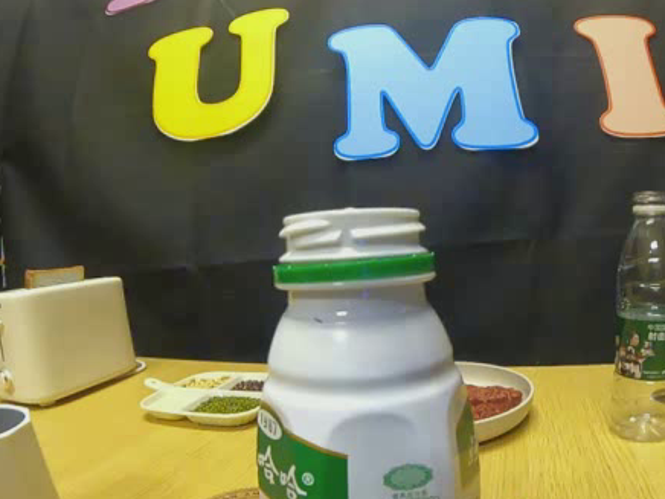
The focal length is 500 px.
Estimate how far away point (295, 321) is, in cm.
11.2
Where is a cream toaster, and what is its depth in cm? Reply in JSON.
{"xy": [52, 325], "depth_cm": 58.6}
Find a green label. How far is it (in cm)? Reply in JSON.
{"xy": [302, 470], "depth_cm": 10.4}
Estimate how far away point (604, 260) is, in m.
0.816
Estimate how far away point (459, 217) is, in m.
0.845
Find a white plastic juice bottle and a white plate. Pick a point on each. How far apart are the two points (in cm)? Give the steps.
White plastic juice bottle: at (363, 455), depth ≈ 10.2 cm
White plate: at (479, 374), depth ≈ 53.4 cm
Difference across the image ≈ 10.6 cm
Depth difference = 53.4 − 10.2 = 43.2 cm
Straight-line distance = √(difference across the image² + depth difference²) = √(10.6² + 43.2²) = 44.5 cm
